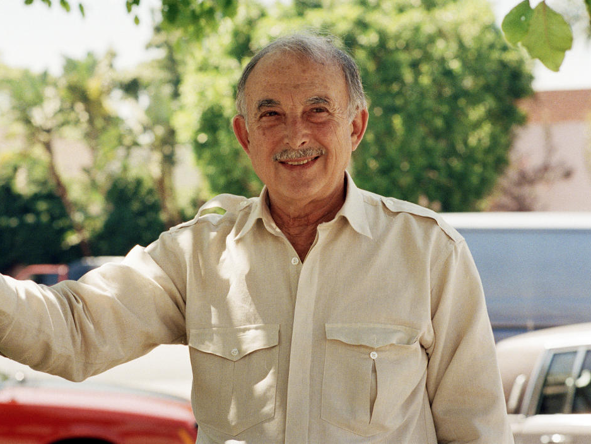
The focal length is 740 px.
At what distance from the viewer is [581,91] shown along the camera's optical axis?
30.7 m

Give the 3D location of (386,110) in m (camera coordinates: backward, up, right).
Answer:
(-18.78, 2.81, 2.30)

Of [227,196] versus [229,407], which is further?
[227,196]

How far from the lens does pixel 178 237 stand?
2012mm

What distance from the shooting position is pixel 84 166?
88.2ft

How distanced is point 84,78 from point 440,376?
24718 mm

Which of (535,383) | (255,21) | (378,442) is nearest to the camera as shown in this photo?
(378,442)

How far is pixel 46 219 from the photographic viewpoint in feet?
77.5

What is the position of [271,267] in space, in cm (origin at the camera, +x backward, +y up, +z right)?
(-192, -12, -6)

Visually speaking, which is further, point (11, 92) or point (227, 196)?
point (11, 92)

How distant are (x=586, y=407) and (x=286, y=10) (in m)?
17.7

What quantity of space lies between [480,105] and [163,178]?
12.0 m

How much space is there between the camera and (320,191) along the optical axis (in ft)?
6.42

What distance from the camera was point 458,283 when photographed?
6.13 feet

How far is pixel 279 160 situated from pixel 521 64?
67.0 ft

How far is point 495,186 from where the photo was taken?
21602 millimetres

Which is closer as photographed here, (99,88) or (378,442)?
(378,442)

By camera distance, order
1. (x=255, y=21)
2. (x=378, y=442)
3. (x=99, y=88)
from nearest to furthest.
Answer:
(x=378, y=442)
(x=255, y=21)
(x=99, y=88)

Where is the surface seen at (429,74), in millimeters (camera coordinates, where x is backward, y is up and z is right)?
(-19074, 3796, 3439)

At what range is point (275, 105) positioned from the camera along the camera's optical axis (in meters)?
1.93

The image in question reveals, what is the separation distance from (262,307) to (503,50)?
800 inches

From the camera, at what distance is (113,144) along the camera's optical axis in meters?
25.6

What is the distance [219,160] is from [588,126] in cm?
1521
